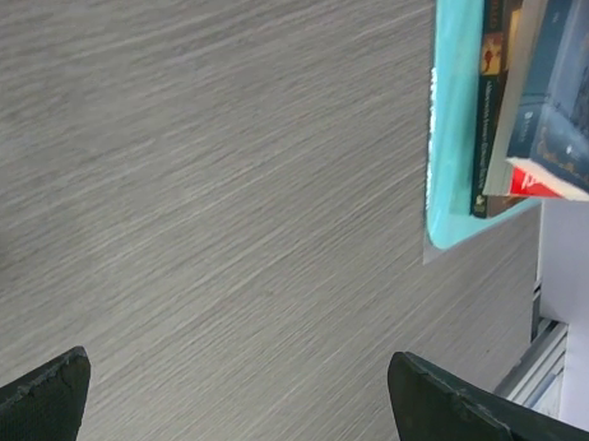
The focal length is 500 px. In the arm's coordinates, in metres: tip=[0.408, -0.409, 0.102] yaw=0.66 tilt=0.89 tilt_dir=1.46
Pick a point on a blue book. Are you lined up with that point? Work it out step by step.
Blue book: pixel (574, 102)
Going straight down, the gripper lands at: (116, 294)
Gap right in the picture: about 0.316 m
Gap up in the picture: about 0.089 m
Picture right, in the arm's axes = (cos(yaw), sin(yaw)) = (cos(0.66), sin(0.66)) = (0.790, 0.613)
Picture up, in the arm's axes = (-sin(yaw), cos(yaw)) = (-0.613, 0.790)
Move = gap right * picture right + gap up * picture up = 0.316 * (0.790, 0.613) + 0.089 * (-0.613, 0.790) = (0.195, 0.264) m
Goal = tip + move = (0.408, -0.409) + (0.195, 0.264) = (0.603, -0.145) m
Distance to move = sqrt(0.195^2 + 0.264^2) = 0.328 m
Lined up (within 0.02 m)? 0.328 >= 0.02, so no
